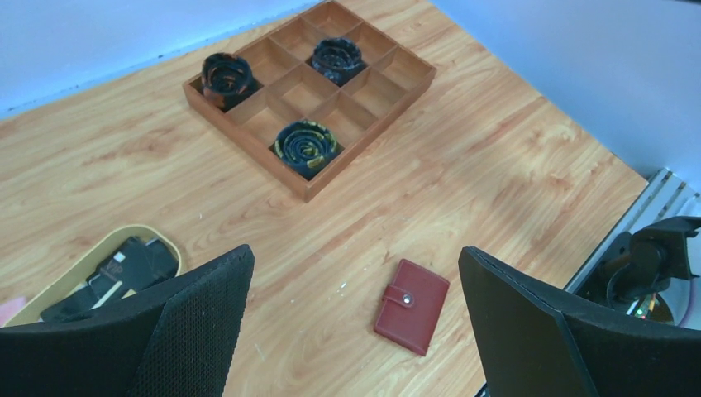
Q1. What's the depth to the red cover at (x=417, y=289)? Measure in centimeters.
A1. Roughly 47.3 centimeters from the viewpoint.

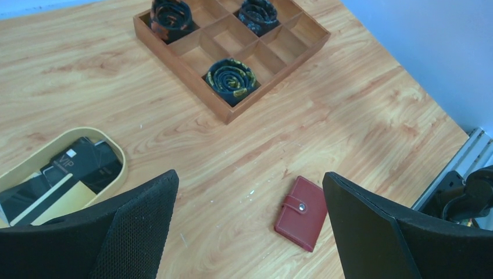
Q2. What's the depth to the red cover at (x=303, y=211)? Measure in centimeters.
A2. Roughly 41.4 centimeters from the viewpoint.

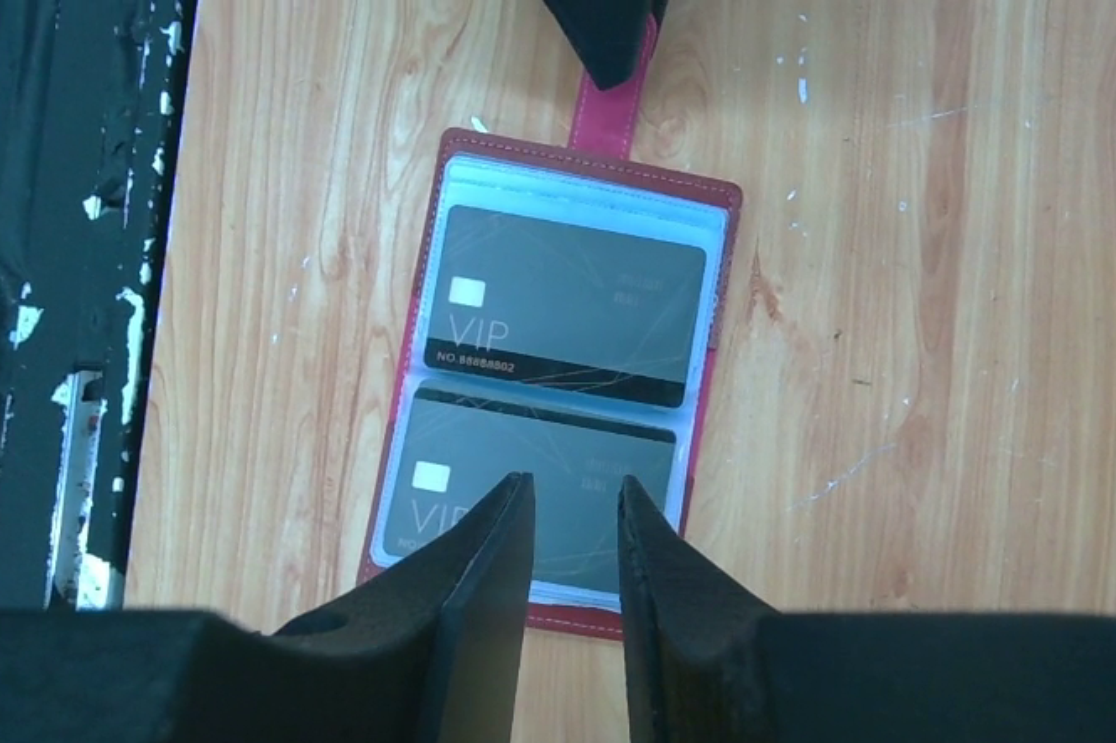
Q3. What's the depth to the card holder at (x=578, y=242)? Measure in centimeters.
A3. Roughly 23.5 centimeters from the viewpoint.

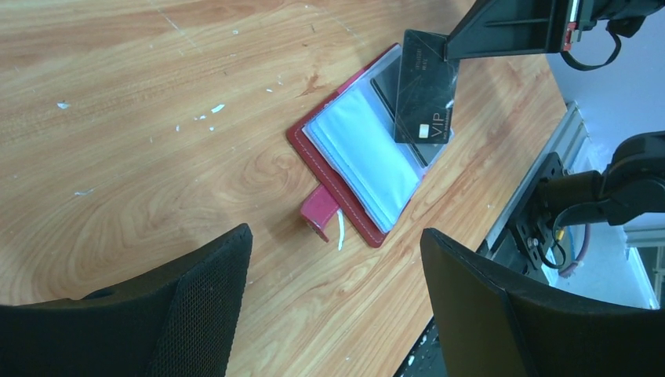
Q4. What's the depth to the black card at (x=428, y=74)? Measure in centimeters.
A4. Roughly 26.5 centimeters from the viewpoint.

